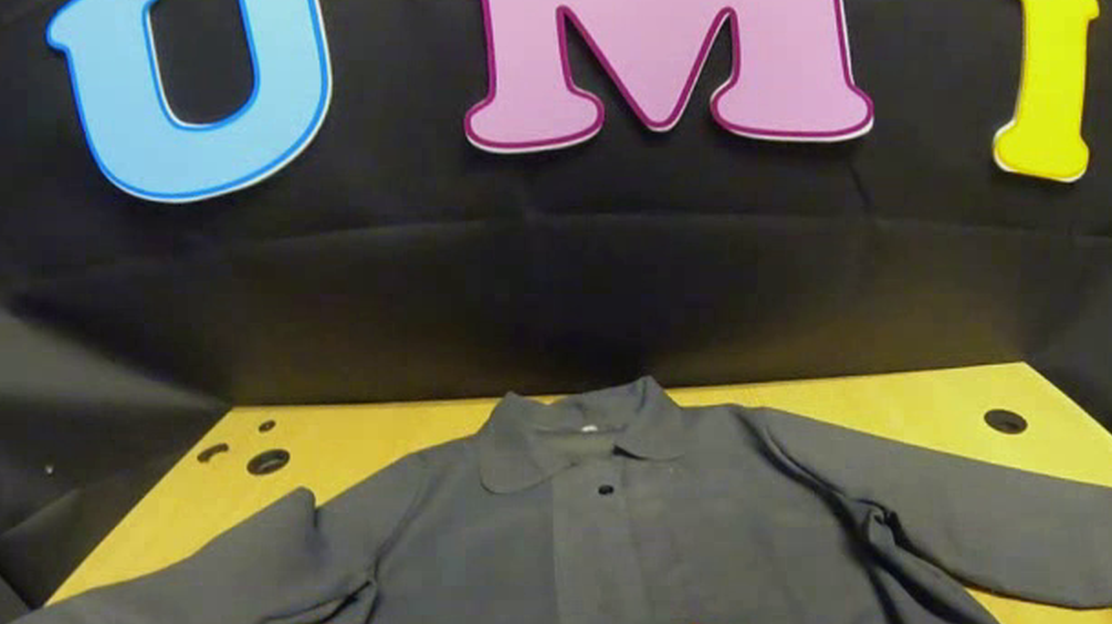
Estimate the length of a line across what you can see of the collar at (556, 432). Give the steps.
Real span ≈ 22.0 cm
Edge pixels: (477, 450), (677, 407)
Apparent span = sqrt((677 - 477)^2 + (450 - 407)^2) = 205 px
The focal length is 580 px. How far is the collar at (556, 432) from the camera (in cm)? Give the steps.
Distance = focal length * real span / apparent span = 580 * 22.0 / 205 = 62.2 cm
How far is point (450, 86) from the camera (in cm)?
43.7
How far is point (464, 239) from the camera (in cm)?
54.2
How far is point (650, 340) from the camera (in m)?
0.608
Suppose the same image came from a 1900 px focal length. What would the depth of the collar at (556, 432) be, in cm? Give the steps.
Distance = focal length * real span / apparent span = 1900 * 22.0 / 205 = 203.9 cm
